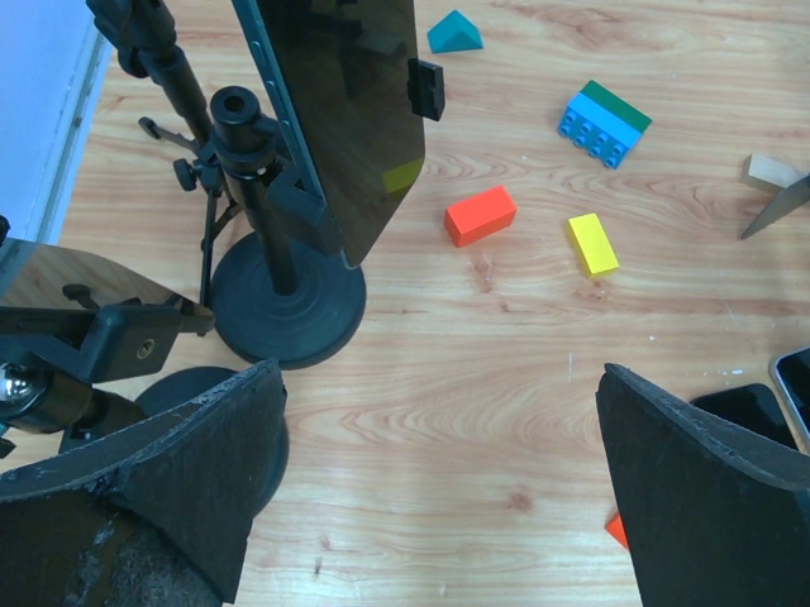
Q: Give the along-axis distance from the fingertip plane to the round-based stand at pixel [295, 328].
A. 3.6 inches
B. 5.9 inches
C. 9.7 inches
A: B
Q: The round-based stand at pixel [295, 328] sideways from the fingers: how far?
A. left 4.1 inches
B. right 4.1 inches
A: A
